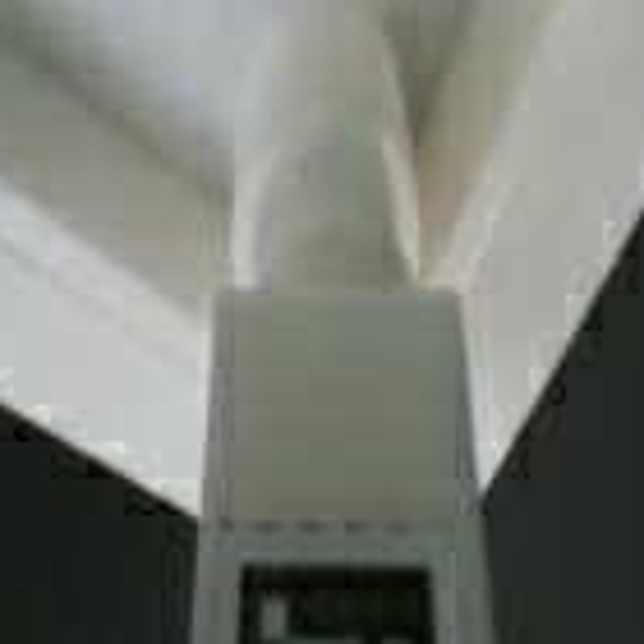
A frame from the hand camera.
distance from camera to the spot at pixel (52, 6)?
I'd estimate 136 mm.
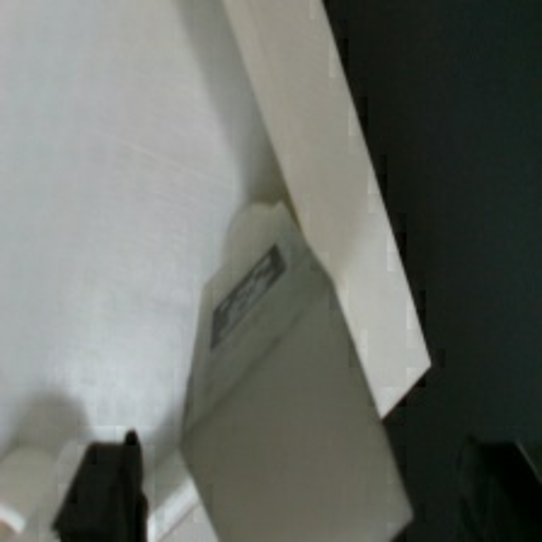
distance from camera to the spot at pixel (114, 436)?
I'd estimate 160 mm.
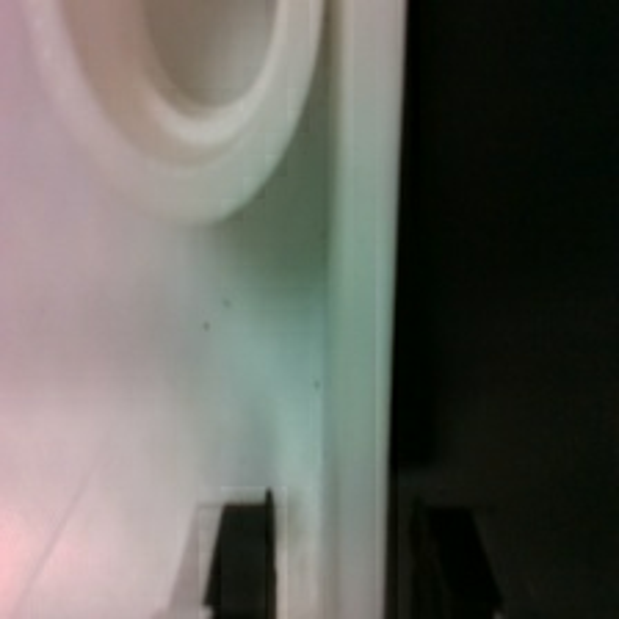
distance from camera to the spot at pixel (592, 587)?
I'd estimate 102 mm.
